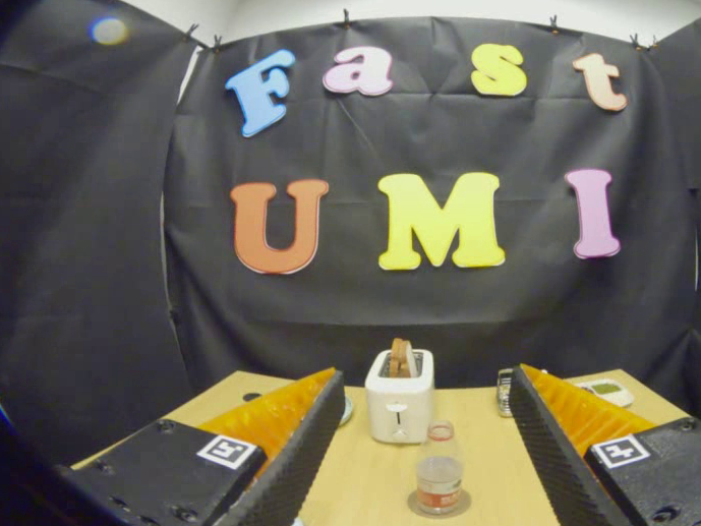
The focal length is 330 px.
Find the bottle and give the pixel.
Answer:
(439,469)

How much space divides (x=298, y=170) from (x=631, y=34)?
151.8 centimetres

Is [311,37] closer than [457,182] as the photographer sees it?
No

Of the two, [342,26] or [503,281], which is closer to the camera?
[503,281]

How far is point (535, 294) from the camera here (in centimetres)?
76.5

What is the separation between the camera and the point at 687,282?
0.640 meters

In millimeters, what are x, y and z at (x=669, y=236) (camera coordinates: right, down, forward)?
(949, -76, 660)

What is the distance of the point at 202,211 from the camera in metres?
0.986

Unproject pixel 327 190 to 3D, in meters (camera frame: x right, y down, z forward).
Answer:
(-0.071, -0.228, 0.912)

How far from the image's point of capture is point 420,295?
83.9 cm

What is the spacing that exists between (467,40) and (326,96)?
21.01 inches

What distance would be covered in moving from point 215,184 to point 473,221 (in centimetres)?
80.7

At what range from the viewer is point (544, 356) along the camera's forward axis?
76.6 centimetres

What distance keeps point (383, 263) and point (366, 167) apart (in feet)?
1.008

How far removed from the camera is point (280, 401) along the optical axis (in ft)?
0.376

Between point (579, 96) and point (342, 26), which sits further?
point (342, 26)

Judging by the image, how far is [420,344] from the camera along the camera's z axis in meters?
0.833

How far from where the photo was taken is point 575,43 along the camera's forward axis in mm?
741
